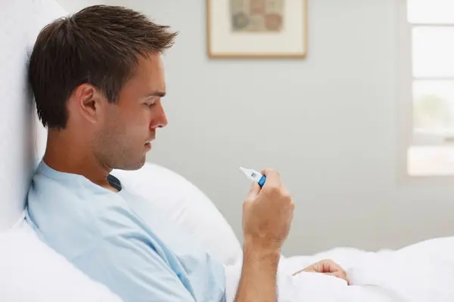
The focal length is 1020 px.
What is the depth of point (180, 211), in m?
1.963
